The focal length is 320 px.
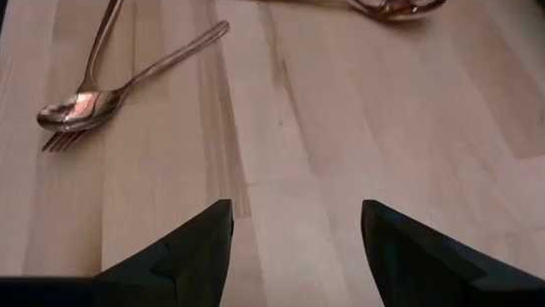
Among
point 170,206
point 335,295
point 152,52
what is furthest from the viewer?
point 152,52

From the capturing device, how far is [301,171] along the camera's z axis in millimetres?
216

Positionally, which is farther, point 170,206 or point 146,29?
point 146,29

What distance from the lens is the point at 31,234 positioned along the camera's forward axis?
0.640ft

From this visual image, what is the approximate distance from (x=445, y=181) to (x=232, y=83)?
0.541 feet

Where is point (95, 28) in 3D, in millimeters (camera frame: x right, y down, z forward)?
(-150, -106, 270)

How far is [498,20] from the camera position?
279 millimetres

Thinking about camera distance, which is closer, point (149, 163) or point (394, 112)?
point (149, 163)

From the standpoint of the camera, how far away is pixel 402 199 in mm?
209

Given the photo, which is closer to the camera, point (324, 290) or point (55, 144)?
point (324, 290)

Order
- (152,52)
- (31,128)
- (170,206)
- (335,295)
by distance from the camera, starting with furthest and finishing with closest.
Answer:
(152,52), (31,128), (170,206), (335,295)

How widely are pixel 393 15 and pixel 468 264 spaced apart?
0.833ft

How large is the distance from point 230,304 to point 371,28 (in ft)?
0.781

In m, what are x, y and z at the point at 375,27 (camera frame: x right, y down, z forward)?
(0.087, -0.107, 0.274)

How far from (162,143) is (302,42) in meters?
0.139

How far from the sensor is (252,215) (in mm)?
203

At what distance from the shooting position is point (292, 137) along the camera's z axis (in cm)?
22.7

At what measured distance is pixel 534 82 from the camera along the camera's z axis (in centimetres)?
25.0

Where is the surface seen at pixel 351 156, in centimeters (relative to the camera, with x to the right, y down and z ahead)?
(5.4, 0.2, 22.1)

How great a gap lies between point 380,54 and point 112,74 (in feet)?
0.701

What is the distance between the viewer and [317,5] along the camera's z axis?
0.932 ft

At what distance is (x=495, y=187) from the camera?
8.39 inches

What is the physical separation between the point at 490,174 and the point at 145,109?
24.6 centimetres
